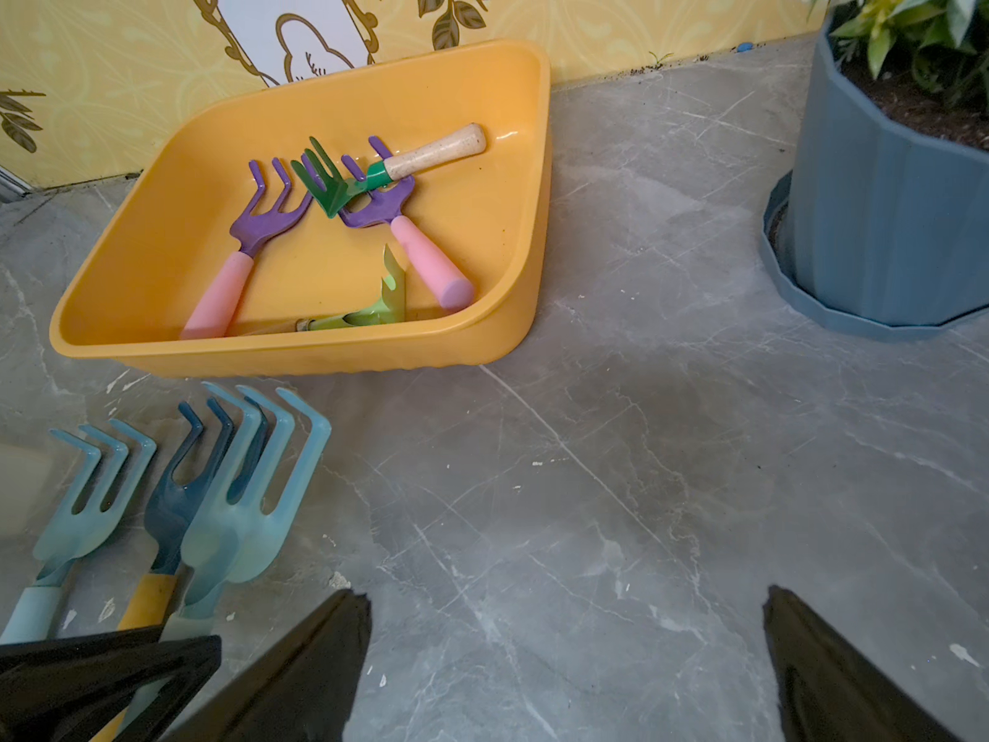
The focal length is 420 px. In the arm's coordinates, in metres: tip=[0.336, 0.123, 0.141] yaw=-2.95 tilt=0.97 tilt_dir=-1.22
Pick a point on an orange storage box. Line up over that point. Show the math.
Orange storage box: at (158, 356)
Spot straight below the gripper: (609, 613)
Gap right in the picture: about -0.279 m
Gap up in the picture: about 0.135 m
Picture right, in the arm's axes = (cos(yaw), sin(yaw)) = (cos(-2.95), sin(-2.95)) = (-0.982, -0.190)
Picture up, in the arm's axes = (-sin(yaw), cos(yaw)) = (0.190, -0.982)
Move = gap right * picture right + gap up * picture up = -0.279 * (-0.982, -0.190) + 0.135 * (0.190, -0.982) = (0.300, -0.080) m
Target = tip + move = (0.336, 0.123) + (0.300, -0.080) = (0.636, 0.043) m
Distance to move = sqrt(0.300^2 + (-0.080)^2) = 0.310 m
Lined up already (within 0.02 m)? 0.310 >= 0.02, so no
